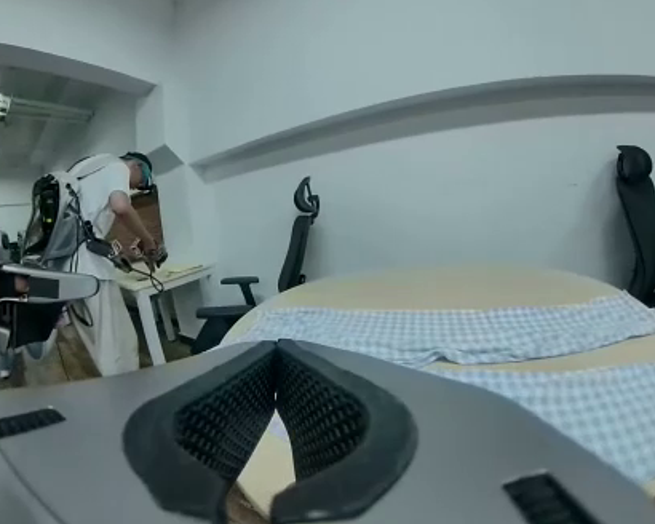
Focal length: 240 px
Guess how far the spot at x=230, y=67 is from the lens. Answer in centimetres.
118.7 centimetres
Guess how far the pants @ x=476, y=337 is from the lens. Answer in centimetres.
43.7 centimetres
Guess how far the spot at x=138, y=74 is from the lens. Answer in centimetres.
104.5 centimetres
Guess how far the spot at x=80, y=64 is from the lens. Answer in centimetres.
69.0 centimetres
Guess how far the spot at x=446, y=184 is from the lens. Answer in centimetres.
114.7 centimetres
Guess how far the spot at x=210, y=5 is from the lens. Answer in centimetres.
108.1 centimetres
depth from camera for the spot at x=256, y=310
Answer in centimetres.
68.7 centimetres
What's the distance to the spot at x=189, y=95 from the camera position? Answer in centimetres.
132.6 centimetres
